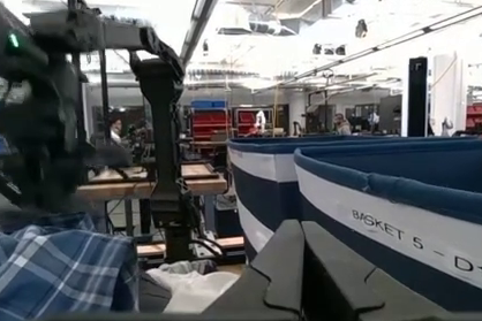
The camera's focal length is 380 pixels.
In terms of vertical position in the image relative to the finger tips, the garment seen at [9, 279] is further down.
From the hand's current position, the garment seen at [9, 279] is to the left.
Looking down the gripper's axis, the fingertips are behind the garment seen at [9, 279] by 0.107 meters.
